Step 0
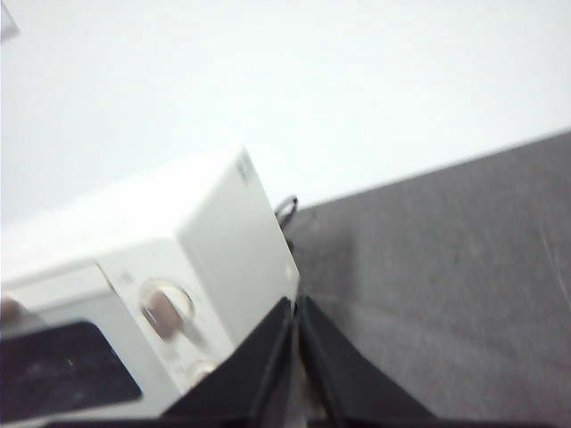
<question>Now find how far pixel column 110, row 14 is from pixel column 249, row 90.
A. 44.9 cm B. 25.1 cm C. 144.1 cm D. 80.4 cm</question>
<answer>B</answer>
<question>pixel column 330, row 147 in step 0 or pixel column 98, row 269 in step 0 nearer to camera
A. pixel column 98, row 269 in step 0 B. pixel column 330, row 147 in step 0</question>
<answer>A</answer>
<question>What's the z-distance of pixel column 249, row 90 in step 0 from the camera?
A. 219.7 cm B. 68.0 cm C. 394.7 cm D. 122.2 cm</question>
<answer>B</answer>
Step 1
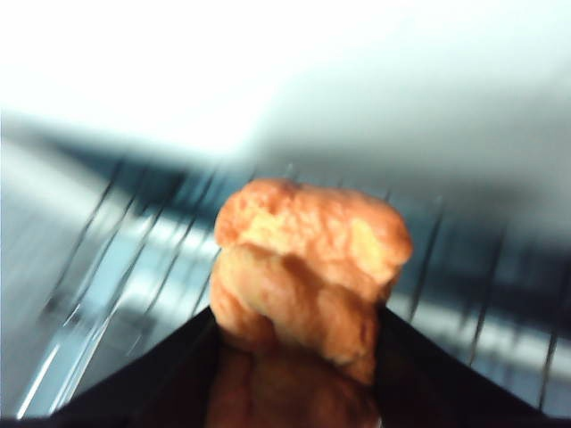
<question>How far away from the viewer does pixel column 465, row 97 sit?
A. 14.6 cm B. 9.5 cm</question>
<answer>A</answer>
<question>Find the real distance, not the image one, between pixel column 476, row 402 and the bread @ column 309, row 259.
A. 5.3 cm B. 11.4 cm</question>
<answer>A</answer>
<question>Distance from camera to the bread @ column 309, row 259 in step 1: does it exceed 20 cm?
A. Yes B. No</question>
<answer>B</answer>
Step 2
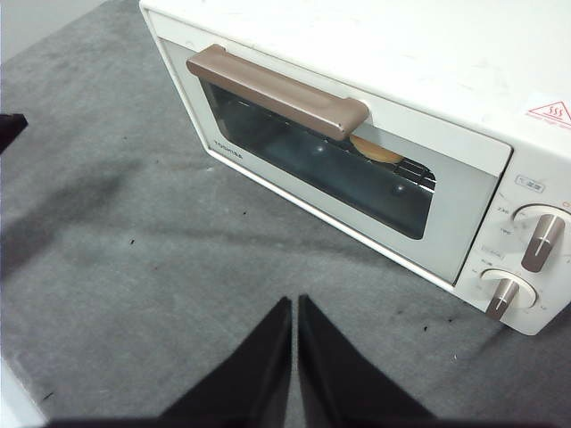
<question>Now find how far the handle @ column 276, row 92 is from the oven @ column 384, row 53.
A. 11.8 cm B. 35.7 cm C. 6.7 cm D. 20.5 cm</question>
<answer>C</answer>
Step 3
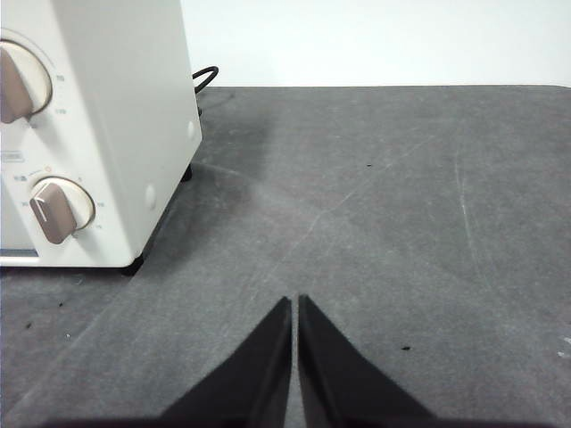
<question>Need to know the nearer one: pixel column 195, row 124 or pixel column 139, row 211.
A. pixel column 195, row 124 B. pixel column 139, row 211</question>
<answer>B</answer>
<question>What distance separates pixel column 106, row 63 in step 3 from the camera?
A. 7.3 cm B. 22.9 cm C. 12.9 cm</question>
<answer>B</answer>
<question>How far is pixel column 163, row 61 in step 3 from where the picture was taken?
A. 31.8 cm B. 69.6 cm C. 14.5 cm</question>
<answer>A</answer>
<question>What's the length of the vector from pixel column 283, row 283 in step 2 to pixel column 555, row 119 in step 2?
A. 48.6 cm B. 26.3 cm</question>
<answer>B</answer>
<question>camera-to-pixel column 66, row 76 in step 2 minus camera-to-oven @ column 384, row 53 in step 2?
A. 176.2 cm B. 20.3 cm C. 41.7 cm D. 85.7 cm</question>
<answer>C</answer>
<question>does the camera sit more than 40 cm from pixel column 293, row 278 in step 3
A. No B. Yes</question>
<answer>A</answer>
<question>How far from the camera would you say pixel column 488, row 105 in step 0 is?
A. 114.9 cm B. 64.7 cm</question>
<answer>B</answer>
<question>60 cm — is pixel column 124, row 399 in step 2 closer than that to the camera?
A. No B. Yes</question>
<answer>B</answer>
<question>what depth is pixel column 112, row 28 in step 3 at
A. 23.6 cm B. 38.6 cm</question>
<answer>A</answer>
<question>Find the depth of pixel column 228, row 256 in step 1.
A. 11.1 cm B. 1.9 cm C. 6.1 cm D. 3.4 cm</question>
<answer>A</answer>
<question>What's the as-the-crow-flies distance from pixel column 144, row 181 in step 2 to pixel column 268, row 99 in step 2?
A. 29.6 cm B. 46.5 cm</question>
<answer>A</answer>
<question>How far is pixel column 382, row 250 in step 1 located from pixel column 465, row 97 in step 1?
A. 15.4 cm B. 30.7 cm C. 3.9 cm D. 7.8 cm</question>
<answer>D</answer>
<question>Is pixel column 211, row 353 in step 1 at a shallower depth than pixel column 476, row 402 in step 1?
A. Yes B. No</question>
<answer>B</answer>
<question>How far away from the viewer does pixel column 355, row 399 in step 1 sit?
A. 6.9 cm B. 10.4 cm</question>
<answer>B</answer>
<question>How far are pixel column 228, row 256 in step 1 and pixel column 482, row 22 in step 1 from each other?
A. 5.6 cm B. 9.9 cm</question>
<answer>B</answer>
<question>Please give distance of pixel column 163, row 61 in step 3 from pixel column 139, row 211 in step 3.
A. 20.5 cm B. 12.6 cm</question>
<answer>B</answer>
